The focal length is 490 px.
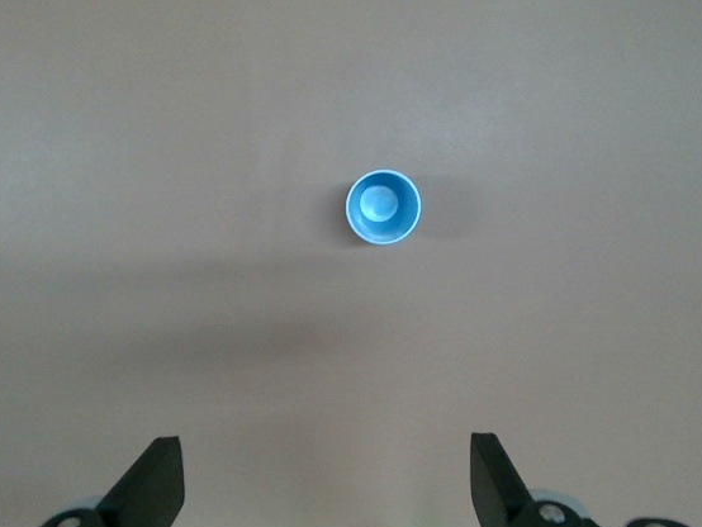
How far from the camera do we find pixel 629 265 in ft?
2.055

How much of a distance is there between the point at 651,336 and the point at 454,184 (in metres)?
0.335

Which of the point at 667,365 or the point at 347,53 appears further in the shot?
the point at 667,365

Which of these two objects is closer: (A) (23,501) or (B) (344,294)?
(B) (344,294)

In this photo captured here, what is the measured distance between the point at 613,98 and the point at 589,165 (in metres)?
0.085

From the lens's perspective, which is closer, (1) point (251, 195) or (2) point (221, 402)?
(1) point (251, 195)

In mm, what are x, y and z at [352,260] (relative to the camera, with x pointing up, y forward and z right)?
(4, 636, 3)

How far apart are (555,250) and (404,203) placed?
221 millimetres

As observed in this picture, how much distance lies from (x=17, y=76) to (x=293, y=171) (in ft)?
1.183

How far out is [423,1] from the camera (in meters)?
0.583

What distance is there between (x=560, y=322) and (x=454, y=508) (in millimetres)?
304

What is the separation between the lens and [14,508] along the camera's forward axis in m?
0.705

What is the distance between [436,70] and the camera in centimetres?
59.5

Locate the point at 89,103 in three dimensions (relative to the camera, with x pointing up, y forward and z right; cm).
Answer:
(20.0, 61.2, -32.6)

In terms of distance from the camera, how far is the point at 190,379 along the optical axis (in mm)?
667

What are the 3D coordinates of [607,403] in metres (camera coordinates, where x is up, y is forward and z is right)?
(-0.191, 0.658, 0.350)

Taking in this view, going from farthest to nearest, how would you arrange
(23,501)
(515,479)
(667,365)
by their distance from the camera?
(23,501), (667,365), (515,479)

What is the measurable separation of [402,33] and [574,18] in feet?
0.681

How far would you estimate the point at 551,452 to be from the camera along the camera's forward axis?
0.671 metres

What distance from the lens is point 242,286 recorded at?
0.645m

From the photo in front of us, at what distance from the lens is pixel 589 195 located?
0.614 meters

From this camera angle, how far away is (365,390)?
665mm

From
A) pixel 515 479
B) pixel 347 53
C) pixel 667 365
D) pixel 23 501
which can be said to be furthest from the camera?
pixel 23 501
